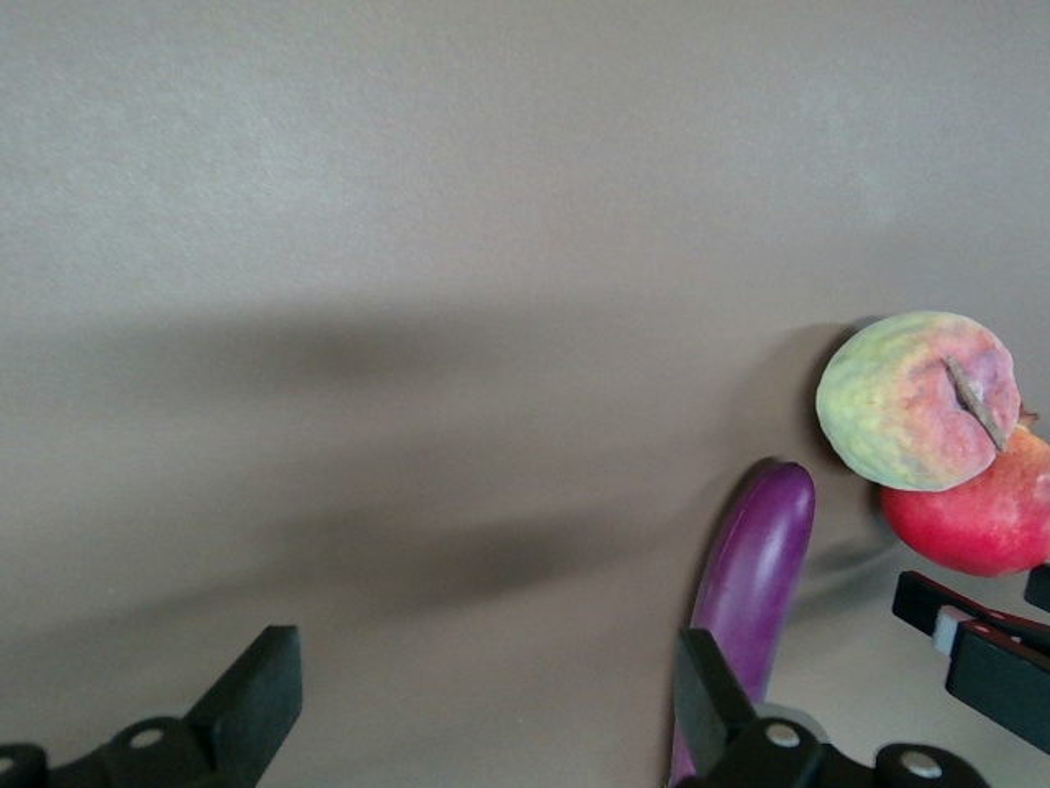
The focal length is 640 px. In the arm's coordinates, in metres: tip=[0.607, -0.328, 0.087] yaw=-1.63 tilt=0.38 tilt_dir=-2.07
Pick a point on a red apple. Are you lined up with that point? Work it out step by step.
Red apple: at (986, 526)
Where the gripper would land: (421, 505)
Error right in the picture ≈ 0.240 m
Error up in the picture ≈ -0.026 m
Picture right, in the arm's axes = (cos(yaw), sin(yaw)) = (cos(-1.63), sin(-1.63)) = (-0.059, -0.998)
Picture up, in the arm's axes = (-sin(yaw), cos(yaw)) = (0.998, -0.059)
Move = error right × picture right + error up × picture up = 0.240 × (-0.059, -0.998) + (-0.026) × (0.998, -0.059) = (-0.040, -0.238) m
New position = tip + move = (0.607, -0.328) + (-0.040, -0.238) = (0.567, -0.566) m
Length of the move = √((-0.040)² + (-0.238)²) = 0.241 m
Lined up (within 0.02 m)? 0.241 ≥ 0.02, so no
